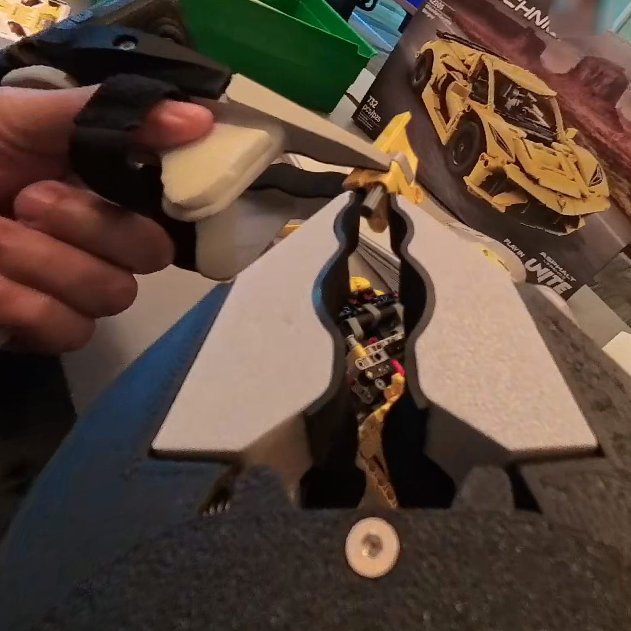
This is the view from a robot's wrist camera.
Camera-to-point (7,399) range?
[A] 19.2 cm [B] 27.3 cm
[A] 19.2 cm

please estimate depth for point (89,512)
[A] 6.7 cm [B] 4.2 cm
[A] 6.7 cm

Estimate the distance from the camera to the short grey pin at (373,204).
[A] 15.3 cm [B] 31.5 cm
[A] 15.3 cm

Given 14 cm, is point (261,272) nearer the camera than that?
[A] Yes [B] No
[A] Yes

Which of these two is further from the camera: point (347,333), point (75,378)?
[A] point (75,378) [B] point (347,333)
[B] point (347,333)

